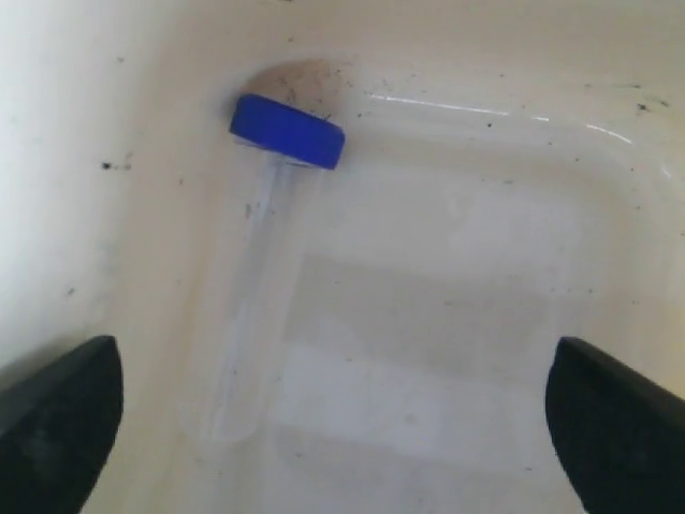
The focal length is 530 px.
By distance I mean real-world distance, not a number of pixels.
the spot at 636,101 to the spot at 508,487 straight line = 4.9 inches.
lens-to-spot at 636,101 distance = 5.8 inches.
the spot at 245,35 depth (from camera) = 5.2 inches.
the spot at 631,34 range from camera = 4.4 inches.
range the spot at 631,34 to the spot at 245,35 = 3.5 inches.
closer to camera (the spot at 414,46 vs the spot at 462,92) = The spot at 414,46.
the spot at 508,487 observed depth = 7.0 inches.
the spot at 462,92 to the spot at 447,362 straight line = 3.4 inches.
